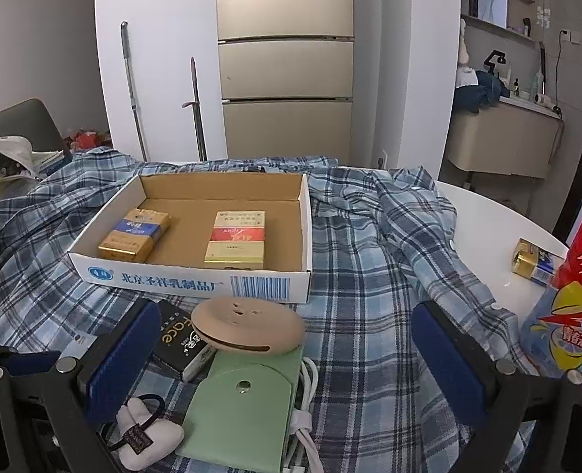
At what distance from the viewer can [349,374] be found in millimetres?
202

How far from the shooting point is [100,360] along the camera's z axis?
65 mm

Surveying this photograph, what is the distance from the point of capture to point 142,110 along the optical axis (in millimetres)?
1550

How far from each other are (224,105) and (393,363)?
1135mm

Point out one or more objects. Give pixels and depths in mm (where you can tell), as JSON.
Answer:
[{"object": "green pouch", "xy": [246, 416], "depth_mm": 158}, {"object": "white cable", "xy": [299, 449]}, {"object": "hair tie", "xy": [144, 430]}, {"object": "fridge", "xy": [285, 38], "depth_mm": 926}]

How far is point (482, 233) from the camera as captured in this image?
346 mm

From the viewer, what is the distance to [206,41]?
4.339 feet

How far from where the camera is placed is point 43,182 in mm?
382

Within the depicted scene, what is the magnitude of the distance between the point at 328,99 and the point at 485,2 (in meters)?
1.880

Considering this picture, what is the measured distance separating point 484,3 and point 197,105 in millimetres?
2300

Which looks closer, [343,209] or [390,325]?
[390,325]

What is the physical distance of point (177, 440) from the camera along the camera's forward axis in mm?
137

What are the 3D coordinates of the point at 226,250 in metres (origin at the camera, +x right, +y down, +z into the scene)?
(-0.061, 0.014, 0.278)

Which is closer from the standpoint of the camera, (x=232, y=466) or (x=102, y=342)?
(x=102, y=342)

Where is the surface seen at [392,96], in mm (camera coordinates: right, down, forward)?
(501, -673, 1274)

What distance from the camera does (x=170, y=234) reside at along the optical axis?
1.100 feet

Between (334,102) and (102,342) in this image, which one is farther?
(334,102)

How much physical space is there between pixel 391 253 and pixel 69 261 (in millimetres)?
368
